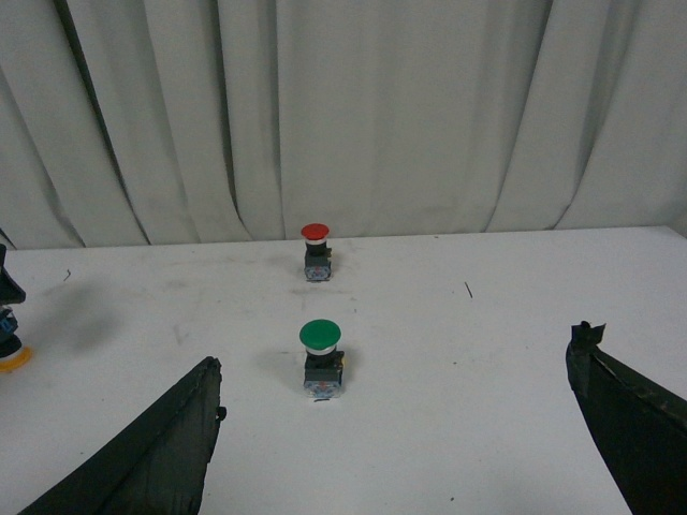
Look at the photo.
Q1. Would the green button @ [320, 333] turn out narrow enough for fingers spreading to 2.9 inches?
A1. yes

Q2. Which way, up or down in the image, would the red button @ [316, 231] have to slide to end up at the green button @ [320, 333]?
A2. down

